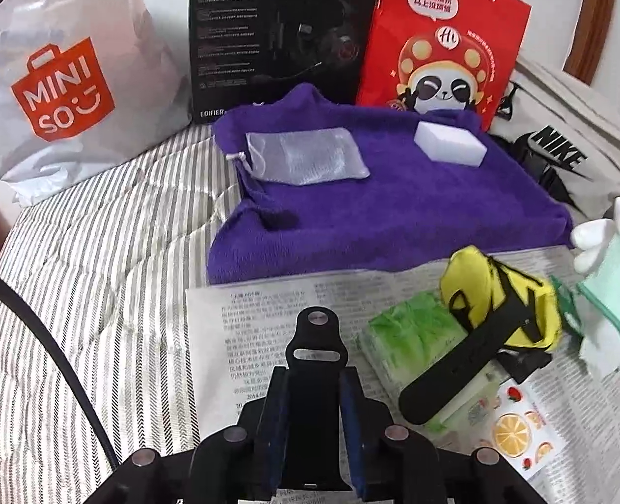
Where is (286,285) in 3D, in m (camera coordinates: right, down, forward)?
(-0.014, 0.021, 0.183)

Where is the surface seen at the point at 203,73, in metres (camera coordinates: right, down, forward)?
(-0.121, -0.213, 0.291)

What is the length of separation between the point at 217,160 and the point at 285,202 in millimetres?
106

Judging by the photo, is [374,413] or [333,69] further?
[333,69]

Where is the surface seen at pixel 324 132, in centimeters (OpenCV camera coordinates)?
(1.5, -12.6, 29.9)

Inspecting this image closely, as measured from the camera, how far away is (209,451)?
0.207 ft

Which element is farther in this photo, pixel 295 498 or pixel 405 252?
pixel 405 252

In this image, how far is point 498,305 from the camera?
0.572 feet

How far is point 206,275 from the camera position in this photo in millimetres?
191

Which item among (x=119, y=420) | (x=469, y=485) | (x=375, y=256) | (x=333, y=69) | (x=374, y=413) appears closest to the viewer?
(x=469, y=485)

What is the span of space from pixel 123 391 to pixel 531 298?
284 millimetres

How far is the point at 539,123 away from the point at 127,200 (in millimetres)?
549

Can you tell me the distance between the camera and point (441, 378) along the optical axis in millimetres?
131

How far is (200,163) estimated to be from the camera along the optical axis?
283 mm

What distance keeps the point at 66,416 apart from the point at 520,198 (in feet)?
1.526

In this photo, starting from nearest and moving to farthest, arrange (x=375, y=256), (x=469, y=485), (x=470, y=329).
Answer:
(x=469, y=485) < (x=470, y=329) < (x=375, y=256)

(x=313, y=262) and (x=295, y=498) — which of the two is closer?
(x=295, y=498)

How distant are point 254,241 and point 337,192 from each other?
111 millimetres

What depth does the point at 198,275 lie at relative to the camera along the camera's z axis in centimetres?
19.0

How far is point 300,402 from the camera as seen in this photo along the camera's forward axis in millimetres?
109

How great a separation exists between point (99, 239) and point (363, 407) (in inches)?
9.23

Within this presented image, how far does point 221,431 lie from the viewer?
72 millimetres

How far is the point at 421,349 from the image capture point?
14.4 cm
